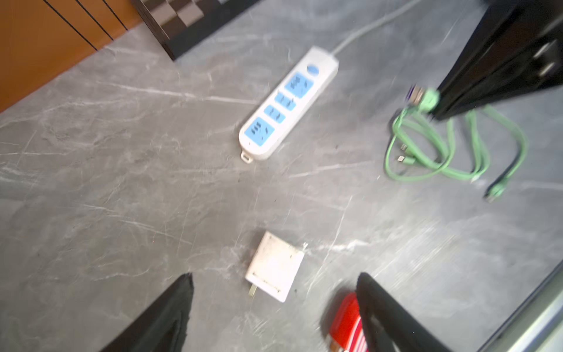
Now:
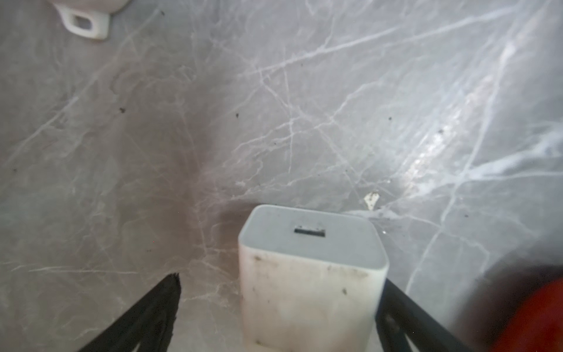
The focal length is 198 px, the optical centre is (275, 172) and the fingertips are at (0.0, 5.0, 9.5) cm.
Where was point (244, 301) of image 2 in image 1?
[257, 254]
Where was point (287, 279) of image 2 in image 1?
[276, 247]
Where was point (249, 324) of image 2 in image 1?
[254, 263]
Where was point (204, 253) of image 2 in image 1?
[234, 245]
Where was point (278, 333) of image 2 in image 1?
[263, 270]
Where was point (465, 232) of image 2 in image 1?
[329, 269]
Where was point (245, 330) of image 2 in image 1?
[251, 267]
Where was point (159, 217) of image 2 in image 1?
[225, 221]
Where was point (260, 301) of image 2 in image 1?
[264, 253]
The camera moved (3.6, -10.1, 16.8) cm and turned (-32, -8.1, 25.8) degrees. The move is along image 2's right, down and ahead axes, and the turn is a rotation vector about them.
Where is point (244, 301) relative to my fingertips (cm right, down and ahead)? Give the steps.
Same point in image 1: (257, 254)
Lens distortion: small
Corrected for the turn = (257, 254) rotated by (32, 8.1, -25.8) degrees = (296, 136)
Parallax in y = 136 − 301 = -165 px
Pixels from centre = 136 − 172 = -36 px
Depth = (focal length × move down − pixels from centre × move ahead) / parallax = (198 × (-10.1) − (-36) × 16.8) / (-165) = (-1999.8 − (-604.8)) / (-165) = -1395 / (-165) = 8.5 cm
Right of the camera ≈ -1.3 cm
Down from the camera ≈ 5.2 cm
From the fingertips = (right, down, depth) − fingertips = (-1.3, 5.2, 8.5) − (0.0, 5.0, 9.5) = (-1.3, 0.2, -1.0) cm
Would closing now pinch that exact spot? yes
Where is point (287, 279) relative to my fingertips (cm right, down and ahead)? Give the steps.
Same point in image 1: (276, 247)
Lens distortion: small
Corrected for the turn = (276, 247) rotated by (32, 8.1, -25.8) degrees = (311, 122)
Parallax in y = 122 − 279 = -157 px
Pixels from centre = 122 − 172 = -50 px
Depth = (focal length × move down − pixels from centre × move ahead) / parallax = (198 × (-10.1) − (-50) × 16.8) / (-157) = (-1999.8 − (-840)) / (-157) = -1159.8 / (-157) = 7.4 cm
Right of the camera ≈ 0.4 cm
Down from the camera ≈ 3.7 cm
From the fingertips = (right, down, depth) − fingertips = (0.4, 3.7, 7.4) − (0.0, 5.0, 9.5) = (0.4, -1.3, -2.1) cm
Would closing now pinch that exact spot? no
